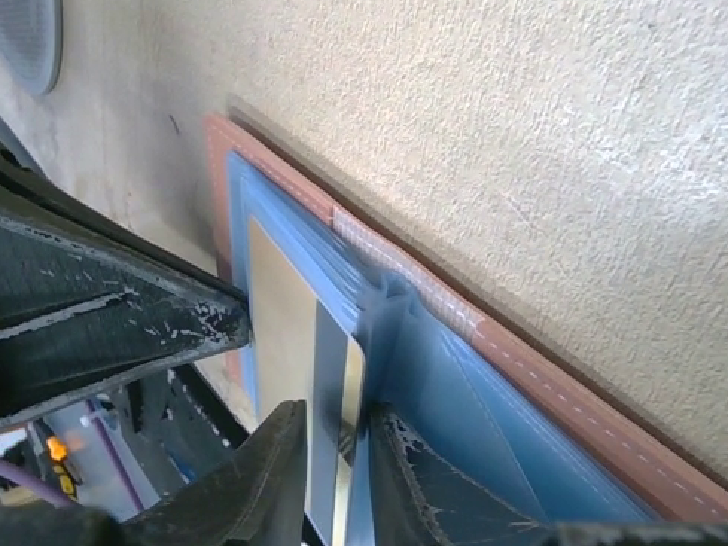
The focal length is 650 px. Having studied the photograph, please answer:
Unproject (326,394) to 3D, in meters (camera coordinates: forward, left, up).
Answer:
(0.154, 0.009, -0.029)

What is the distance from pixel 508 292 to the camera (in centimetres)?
11.8

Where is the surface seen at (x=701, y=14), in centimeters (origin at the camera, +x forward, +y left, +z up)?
(8.0, -4.0, 3.1)

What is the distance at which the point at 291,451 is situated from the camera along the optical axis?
0.11 meters

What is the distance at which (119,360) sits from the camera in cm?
17.6

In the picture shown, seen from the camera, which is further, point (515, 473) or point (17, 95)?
point (17, 95)

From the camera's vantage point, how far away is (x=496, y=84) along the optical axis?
0.11m

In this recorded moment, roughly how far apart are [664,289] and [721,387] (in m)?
0.02

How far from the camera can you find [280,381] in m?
0.18

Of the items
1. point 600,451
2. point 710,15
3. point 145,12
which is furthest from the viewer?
point 145,12

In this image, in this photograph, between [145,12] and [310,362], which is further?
[145,12]

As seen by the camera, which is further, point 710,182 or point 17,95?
point 17,95

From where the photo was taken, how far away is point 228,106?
7.12 inches

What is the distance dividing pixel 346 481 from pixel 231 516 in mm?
86

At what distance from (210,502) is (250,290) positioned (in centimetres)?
10.1

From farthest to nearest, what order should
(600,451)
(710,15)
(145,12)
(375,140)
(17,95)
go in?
(17,95), (145,12), (375,140), (600,451), (710,15)

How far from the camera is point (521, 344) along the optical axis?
0.12 meters

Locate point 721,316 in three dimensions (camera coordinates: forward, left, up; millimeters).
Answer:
(88, -48, -6)

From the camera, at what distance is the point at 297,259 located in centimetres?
15.2

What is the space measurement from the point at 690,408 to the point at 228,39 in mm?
138

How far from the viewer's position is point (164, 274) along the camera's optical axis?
0.562 feet

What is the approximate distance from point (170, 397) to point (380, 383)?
19.5cm

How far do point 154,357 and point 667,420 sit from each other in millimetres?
131
